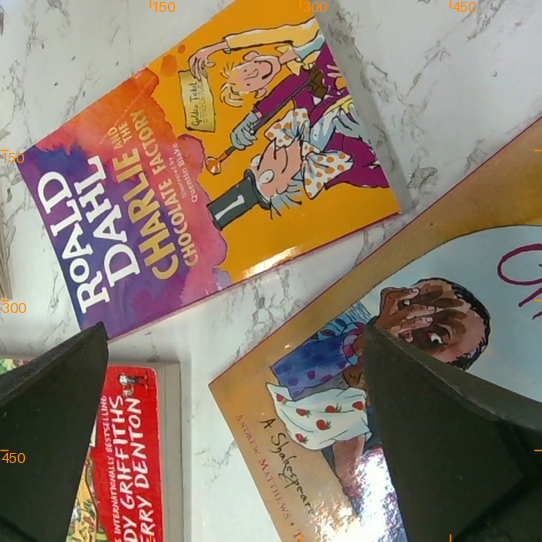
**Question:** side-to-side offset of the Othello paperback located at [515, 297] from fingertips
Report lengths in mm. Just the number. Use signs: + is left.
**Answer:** -108

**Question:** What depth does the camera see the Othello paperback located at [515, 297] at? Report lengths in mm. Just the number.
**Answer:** 169

